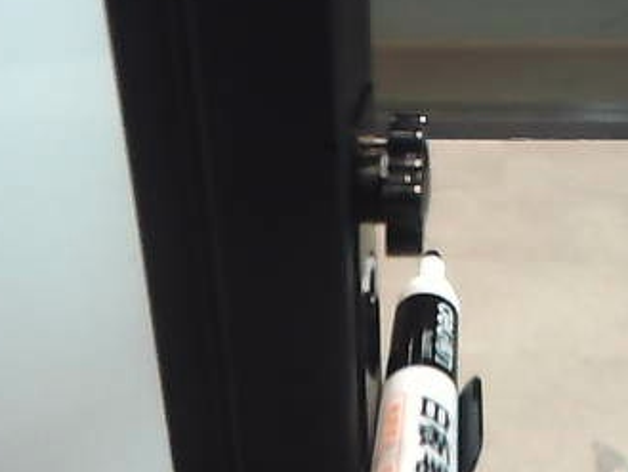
Prompt: Which of the two, the spot at pixel (52, 243) or the spot at pixel (193, 144), is further from the camera?
Response: That would be the spot at pixel (52, 243).

